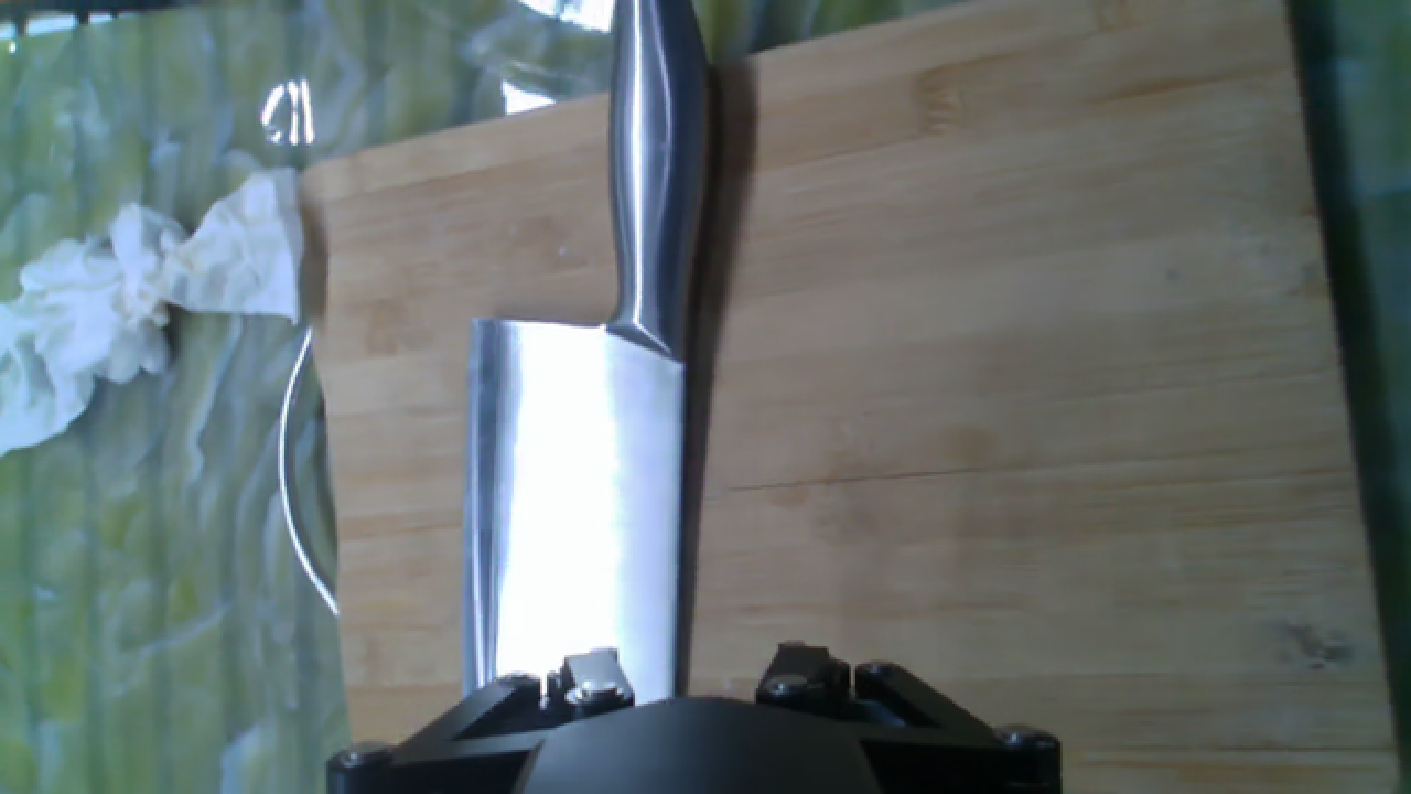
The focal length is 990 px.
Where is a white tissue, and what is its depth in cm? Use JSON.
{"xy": [84, 318], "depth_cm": 42.6}
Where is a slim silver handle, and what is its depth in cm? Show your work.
Position in the image: (658, 58)
Edges: (610, 179), (703, 179)
Size in the image = 703 - 610 = 93 px
Actual size ≈ 3.0 cm
Depth = focal length * actual size / size in the image = 990 * 3.0 / 93 = 31.9 cm
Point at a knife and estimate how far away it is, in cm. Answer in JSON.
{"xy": [576, 422], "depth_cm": 33.6}
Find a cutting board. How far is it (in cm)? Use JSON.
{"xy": [1030, 495], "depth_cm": 29.0}
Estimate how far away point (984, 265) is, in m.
0.294
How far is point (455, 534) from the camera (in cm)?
35.9
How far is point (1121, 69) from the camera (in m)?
0.281
